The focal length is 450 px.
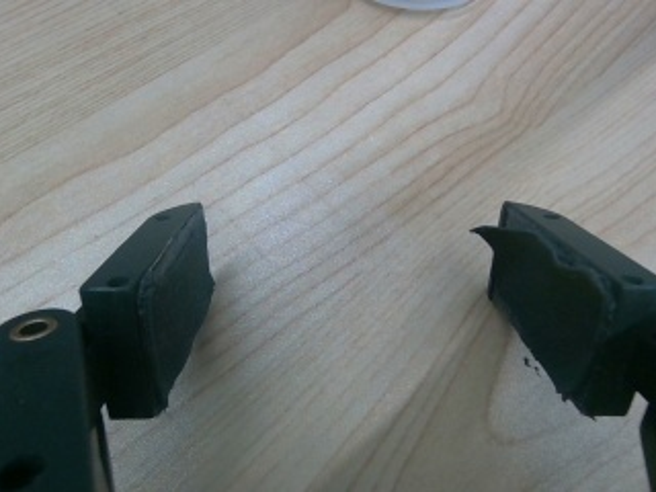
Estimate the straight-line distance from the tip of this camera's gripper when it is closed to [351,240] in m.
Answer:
0.004

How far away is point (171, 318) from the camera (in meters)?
0.074

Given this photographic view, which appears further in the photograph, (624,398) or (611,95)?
(611,95)

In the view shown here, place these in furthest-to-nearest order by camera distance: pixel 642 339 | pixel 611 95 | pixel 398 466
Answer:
1. pixel 611 95
2. pixel 398 466
3. pixel 642 339

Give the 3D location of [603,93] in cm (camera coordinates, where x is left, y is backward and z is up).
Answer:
(-8.3, -13.5, 4.6)

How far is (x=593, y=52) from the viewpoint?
14.2cm

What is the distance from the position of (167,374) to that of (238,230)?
48mm

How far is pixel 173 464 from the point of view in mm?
90

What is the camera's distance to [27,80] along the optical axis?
133 millimetres

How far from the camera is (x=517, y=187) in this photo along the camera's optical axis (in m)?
0.120

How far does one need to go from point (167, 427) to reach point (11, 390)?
0.150 feet

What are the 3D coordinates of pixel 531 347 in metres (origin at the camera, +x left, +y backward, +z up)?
(-0.041, -0.090, -0.020)

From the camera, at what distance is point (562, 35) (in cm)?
14.5

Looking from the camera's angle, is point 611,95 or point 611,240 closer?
point 611,240

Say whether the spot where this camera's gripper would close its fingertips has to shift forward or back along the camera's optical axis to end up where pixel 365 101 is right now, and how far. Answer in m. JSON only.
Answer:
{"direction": "forward", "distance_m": 0.020}

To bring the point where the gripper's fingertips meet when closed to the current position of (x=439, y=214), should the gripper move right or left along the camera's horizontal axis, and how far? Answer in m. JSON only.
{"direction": "right", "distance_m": 0.021}

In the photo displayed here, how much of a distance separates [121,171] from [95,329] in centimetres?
6.7

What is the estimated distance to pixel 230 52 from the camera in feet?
0.456

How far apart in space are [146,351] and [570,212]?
10.8cm

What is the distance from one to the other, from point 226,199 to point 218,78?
1.69 inches

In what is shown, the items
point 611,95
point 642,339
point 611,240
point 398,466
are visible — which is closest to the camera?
point 642,339

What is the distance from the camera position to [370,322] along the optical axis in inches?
4.09

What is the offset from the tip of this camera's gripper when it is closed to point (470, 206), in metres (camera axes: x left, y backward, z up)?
(-0.030, -0.006, 0.013)

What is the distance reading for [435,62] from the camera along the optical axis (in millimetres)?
139

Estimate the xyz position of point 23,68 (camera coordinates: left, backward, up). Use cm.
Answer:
(9.4, -13.5, 5.5)

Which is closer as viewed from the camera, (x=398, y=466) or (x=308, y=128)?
(x=398, y=466)

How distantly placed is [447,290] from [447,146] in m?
0.043
